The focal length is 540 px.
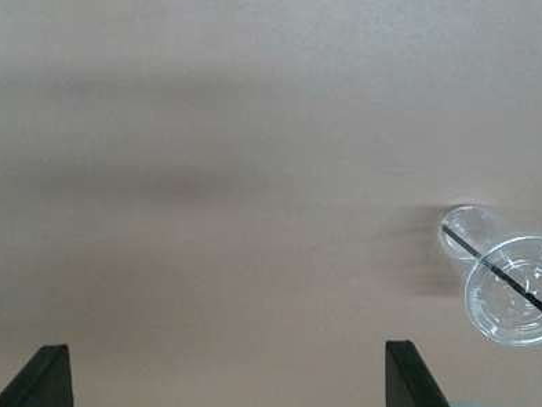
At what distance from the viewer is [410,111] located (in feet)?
1.77

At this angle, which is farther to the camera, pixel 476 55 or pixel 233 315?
pixel 233 315

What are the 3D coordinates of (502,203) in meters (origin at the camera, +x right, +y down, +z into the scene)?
(0.245, -0.001, 0.568)

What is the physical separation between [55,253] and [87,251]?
0.04 metres

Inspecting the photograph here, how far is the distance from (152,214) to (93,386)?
0.23 m

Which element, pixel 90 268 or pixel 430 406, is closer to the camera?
pixel 430 406

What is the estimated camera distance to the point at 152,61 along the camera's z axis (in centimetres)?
52.7

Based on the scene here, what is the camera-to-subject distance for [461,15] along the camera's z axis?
20.06 inches

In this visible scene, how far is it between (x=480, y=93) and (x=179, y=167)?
1.041 ft

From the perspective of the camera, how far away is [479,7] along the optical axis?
0.51 m

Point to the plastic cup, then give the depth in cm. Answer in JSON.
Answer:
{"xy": [524, 289], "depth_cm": 44.5}

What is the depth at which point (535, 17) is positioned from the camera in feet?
1.67

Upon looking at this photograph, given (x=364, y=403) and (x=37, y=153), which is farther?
(x=364, y=403)

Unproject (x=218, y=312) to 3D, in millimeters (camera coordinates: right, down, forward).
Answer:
(-59, 121, 611)

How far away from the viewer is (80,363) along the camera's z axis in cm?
63.4

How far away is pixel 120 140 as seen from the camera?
0.55m

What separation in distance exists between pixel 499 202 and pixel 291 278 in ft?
0.78

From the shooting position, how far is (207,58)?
52.5 cm
